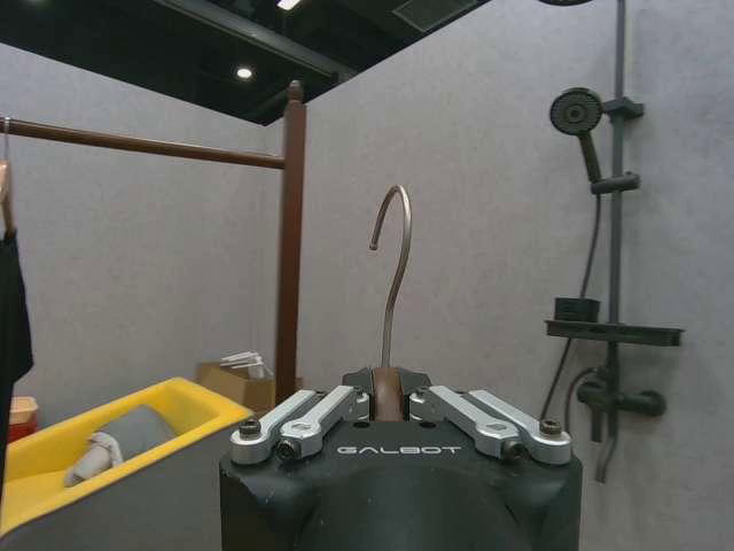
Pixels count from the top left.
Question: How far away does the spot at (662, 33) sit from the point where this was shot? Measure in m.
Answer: 1.07

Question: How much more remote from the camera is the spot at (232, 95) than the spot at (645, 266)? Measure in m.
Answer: 4.49

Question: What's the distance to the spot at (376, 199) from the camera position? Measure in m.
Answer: 1.76

